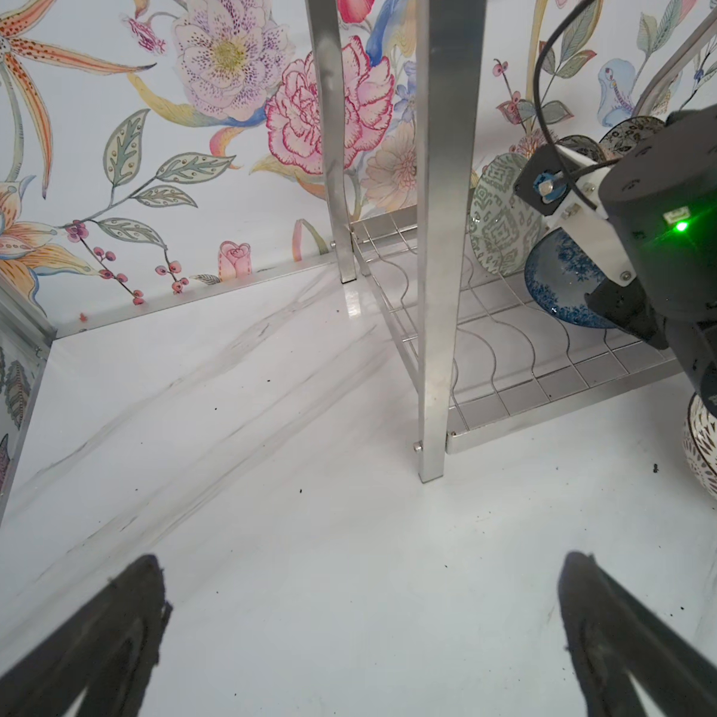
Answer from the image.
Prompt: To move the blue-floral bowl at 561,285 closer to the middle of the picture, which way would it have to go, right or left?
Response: Left.

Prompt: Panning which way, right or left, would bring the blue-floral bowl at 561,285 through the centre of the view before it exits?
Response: Right.

